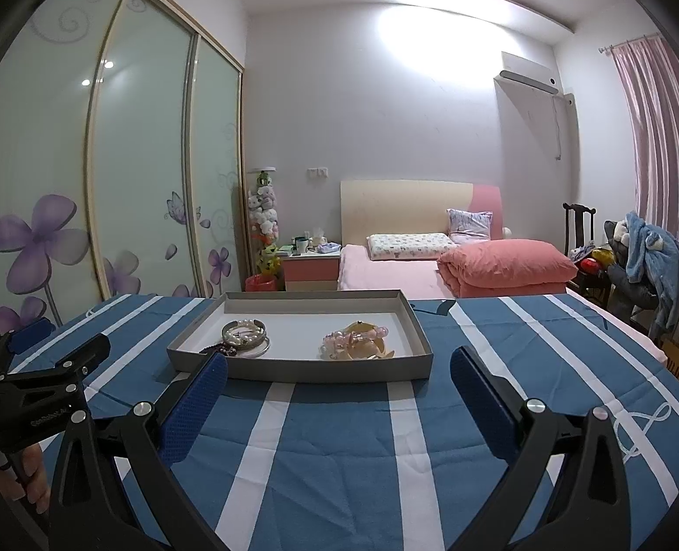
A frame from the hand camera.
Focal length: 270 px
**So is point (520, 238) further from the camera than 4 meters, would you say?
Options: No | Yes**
No

